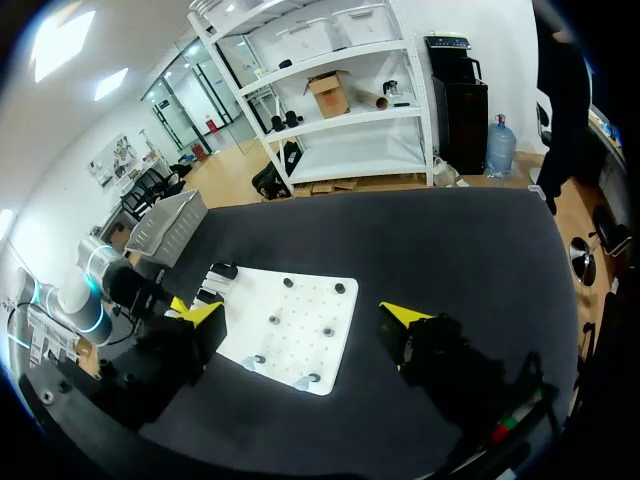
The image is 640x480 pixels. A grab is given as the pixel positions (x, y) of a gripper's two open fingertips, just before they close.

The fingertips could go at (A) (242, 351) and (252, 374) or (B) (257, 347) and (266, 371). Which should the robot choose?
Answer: B

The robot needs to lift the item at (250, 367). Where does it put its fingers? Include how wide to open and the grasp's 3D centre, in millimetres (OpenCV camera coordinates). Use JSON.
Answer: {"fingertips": [[246, 377], [267, 349]], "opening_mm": 53, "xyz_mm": [-69, 178, 242]}

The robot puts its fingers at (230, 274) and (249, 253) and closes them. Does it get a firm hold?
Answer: No

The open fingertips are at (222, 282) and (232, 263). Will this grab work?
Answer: Yes

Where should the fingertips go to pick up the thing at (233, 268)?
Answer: [[220, 286], [237, 261]]

